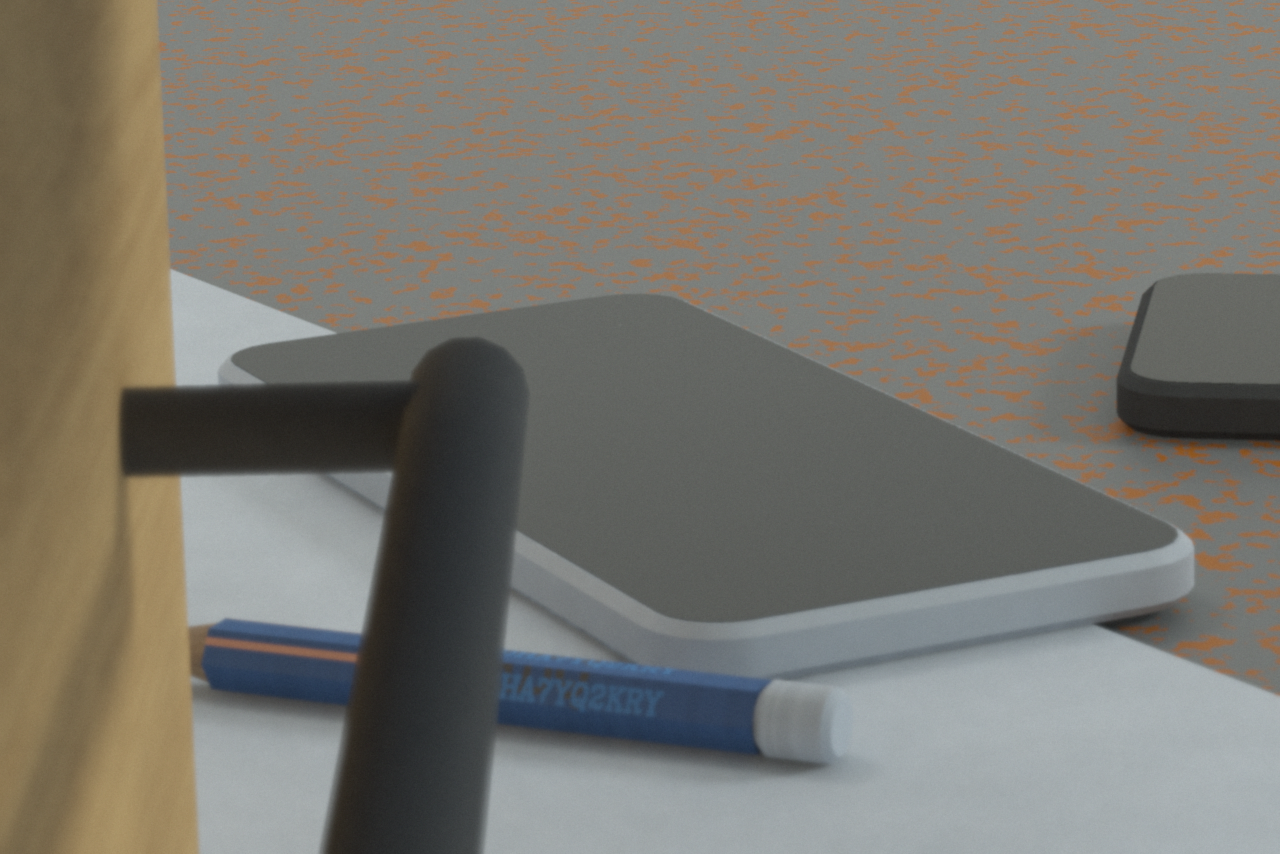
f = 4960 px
Prompt: Length of the straight line joining the pencil seen at (552,692) and the phone seen at (761,497)?
Options: 3.0 inches | 5.6 inches
Response: 3.0 inches

Prompt: Taking the phone seen at (761,497) as the reference, how far behind it is the spot at pixel (314,257) in depth?
Options: 10.9 inches | 16.9 inches | 4.5 inches | 7.0 inches
Response: 7.0 inches

Prompt: How much is the distance from the spot at pixel (200,696) to the spot at pixel (314,257)?
Options: 4.2 inches | 1.9 inches | 9.2 inches | 0.9 inches
Response: 9.2 inches

Prompt: Does the pencil seen at (552,692) or the spot at pixel (1232,411) sit farther from the camera?
Options: the spot at pixel (1232,411) | the pencil seen at (552,692)
Response: the spot at pixel (1232,411)

Prompt: Along the viewing direction, how far away is the spot at pixel (200,696)?
Options: 23.7 inches | 11.8 inches
Response: 23.7 inches

Prompt: Which is closer to where the photo was taken from, the spot at pixel (1144,202) or the spot at pixel (367,775)?
Options: the spot at pixel (367,775) | the spot at pixel (1144,202)
Response: the spot at pixel (367,775)

Prompt: For this image, is the spot at pixel (771,521) less than 13 inches away from the camera?
Options: No | Yes
Response: No

